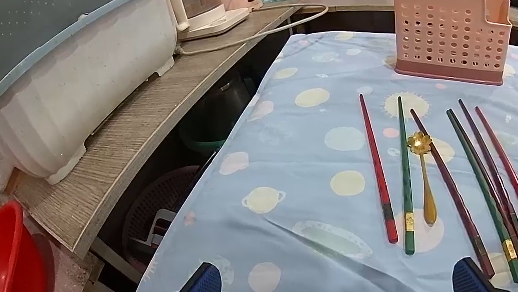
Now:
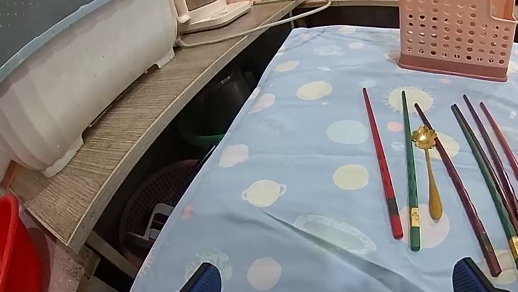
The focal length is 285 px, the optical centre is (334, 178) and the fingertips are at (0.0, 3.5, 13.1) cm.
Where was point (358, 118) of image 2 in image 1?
[355, 125]
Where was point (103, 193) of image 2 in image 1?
[107, 200]
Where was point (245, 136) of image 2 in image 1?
[245, 144]
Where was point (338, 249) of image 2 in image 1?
[335, 254]
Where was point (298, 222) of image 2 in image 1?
[296, 228]
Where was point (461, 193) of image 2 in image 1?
[455, 198]
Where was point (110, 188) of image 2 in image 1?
[113, 196]
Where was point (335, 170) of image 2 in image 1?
[332, 176]
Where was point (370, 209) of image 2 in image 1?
[367, 215]
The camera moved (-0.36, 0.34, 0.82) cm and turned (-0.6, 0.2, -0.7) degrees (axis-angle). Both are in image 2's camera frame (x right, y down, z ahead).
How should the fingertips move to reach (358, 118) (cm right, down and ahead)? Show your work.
In image 1: (355, 125)
Lens distortion: small
Corrected for the turn = (355, 125) rotated by (0.6, -0.2, 0.7) degrees = (355, 122)
Shift in y = 122 - 118 = 4 px, too small to triangulate
Estimated depth ≈ 34.8 cm
Right of the camera = (x - centre x) × depth / focal length = (358 - 334) × 34.8 / 285 = 2.9 cm
Down from the camera = (y - centre y) × depth / focal length = (118 - 178) × 34.8 / 285 = -7.3 cm
Offset = (right, down, depth) - fingertips = (2.9, -7.3, 34.8) - (0.0, 3.5, 13.1) = (2.9, -10.8, 21.7) cm
Between the fingers? no
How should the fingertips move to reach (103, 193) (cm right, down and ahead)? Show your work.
In image 1: (107, 200)
Lens distortion: too large to triangulate
Estimated depth ≈ 22.9 cm
Right of the camera ≈ -24.6 cm
Down from the camera ≈ 1.6 cm
Offset = (right, down, depth) - fingertips = (-24.6, 1.6, 22.9) - (0.0, 3.5, 13.1) = (-24.6, -1.9, 9.8) cm
Between the fingers? no
